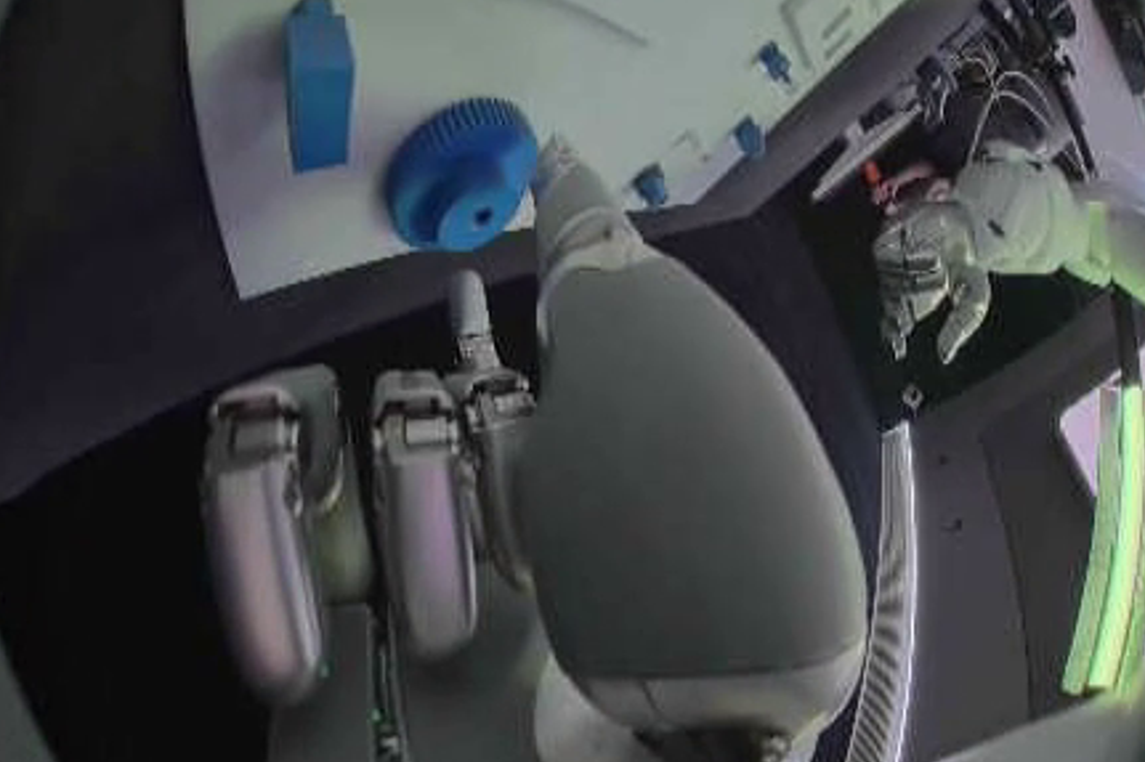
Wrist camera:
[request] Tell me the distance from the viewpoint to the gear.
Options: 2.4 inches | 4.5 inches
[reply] 4.5 inches
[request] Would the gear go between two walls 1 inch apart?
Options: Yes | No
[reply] No
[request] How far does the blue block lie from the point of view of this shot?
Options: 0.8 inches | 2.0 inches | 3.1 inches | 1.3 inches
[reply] 2.0 inches
